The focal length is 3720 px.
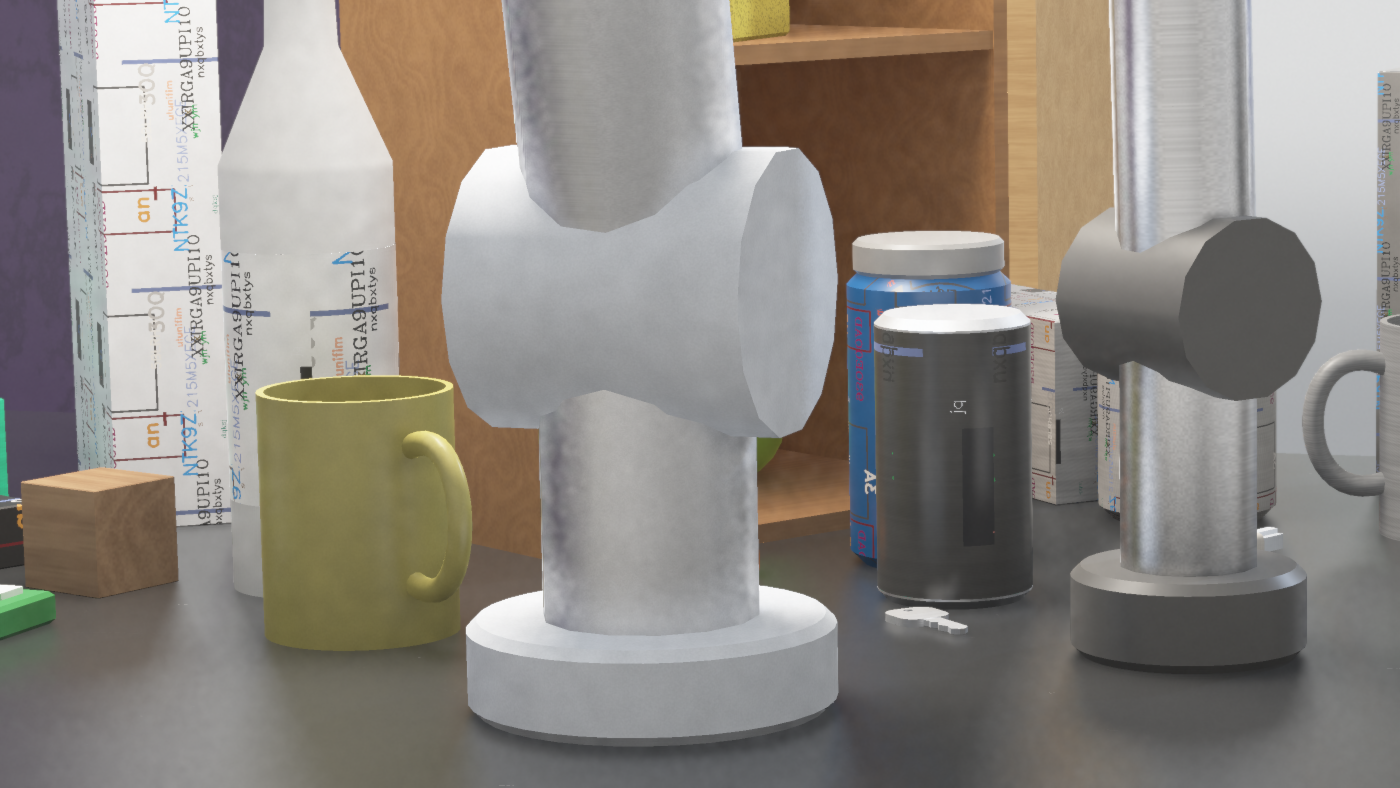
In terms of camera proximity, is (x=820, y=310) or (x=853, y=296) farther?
(x=853, y=296)

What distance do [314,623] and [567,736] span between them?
0.21m

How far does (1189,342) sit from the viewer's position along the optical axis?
1.40 meters

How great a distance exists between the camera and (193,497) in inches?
70.71

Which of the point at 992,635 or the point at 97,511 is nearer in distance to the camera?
the point at 992,635

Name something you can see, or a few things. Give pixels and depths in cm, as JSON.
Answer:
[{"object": "mug", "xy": [361, 512], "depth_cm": 149.4}, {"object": "key", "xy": [924, 619], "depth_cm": 152.5}]

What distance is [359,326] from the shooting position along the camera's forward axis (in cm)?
160.2

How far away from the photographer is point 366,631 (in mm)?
1501

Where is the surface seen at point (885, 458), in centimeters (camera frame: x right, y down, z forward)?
(7.8, 2.7, 156.4)

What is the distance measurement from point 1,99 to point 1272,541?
13.961 feet

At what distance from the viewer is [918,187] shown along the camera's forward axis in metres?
1.83

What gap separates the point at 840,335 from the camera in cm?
189.3

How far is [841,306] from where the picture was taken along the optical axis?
189.0 cm

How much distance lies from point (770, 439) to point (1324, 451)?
276 mm

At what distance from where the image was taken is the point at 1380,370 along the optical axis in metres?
1.70

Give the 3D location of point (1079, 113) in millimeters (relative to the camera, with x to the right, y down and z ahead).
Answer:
(319, -236, 3131)

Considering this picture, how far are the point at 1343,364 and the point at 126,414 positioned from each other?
0.57 m

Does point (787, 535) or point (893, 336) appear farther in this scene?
point (787, 535)
